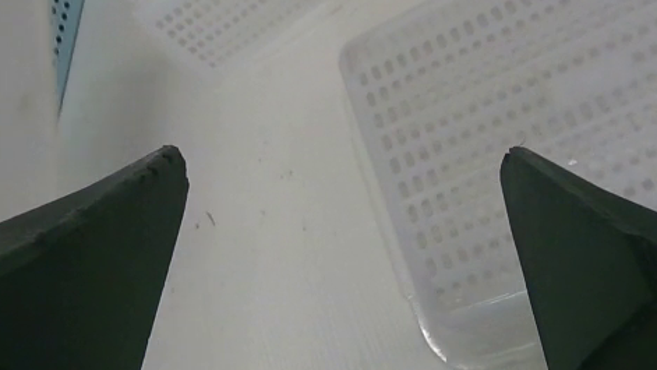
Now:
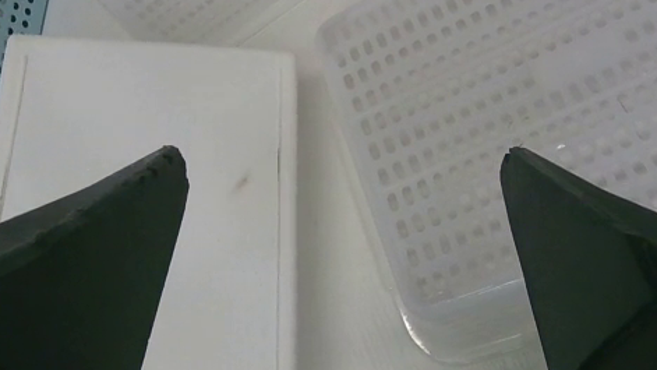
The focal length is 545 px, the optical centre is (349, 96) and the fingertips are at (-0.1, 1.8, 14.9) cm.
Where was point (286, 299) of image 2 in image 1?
[310, 307]
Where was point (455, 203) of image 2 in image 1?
[472, 215]
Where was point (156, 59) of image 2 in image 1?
[189, 76]
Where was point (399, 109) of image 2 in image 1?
[418, 125]
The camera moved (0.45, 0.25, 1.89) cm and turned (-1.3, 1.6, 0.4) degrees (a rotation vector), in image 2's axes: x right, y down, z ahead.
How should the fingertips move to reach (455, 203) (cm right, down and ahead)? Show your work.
In image 1: (472, 215)
Lens distortion: small
Corrected for the turn = (472, 215) rotated by (1.3, -1.6, -0.4) degrees = (456, 201)
Parallax in y = 201 - 203 = -2 px, too small to triangulate
Depth by eye ≈ 28.9 cm
Right of the camera = (x - centre x) · depth / focal length = (455 - 349) · 28.9 / 545 = 5.6 cm
Down from the camera = (y - centre y) · depth / focal length = (203 - 96) · 28.9 / 545 = 5.7 cm
From the fingertips = (right, down, depth) - fingertips = (5.6, 5.7, 28.9) - (-0.1, 1.8, 14.9) = (5.7, 3.9, 14.0) cm
Between the fingers? no
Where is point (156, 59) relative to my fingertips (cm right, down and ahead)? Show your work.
In image 1: (189, 76)
Lens distortion: small
Corrected for the turn = (189, 76) rotated by (1.3, -1.6, -0.4) degrees = (172, 65)
Parallax in x = 172 - 156 = 16 px
Pixels from centre = 172 - 349 = -177 px
Depth = (focal length · move right - pixels from centre · move ahead) / parallax = (545 · 0.45 - (-177) · 1.89) / 16 = (245.25 - (-334.53)) / 16 = 579.78 / 16 = 36.2 cm
Right of the camera = (x - centre x) · depth / focal length = (156 - 349) · 36.2 / 545 = -12.8 cm
Down from the camera = (y - centre y) · depth / focal length = (59 - 96) · 36.2 / 545 = -2.5 cm
From the fingertips = (right, down, depth) - fingertips = (-12.8, -2.5, 36.2) - (-0.1, 1.8, 14.9) = (-12.7, -4.3, 21.3) cm
Between the fingers? no
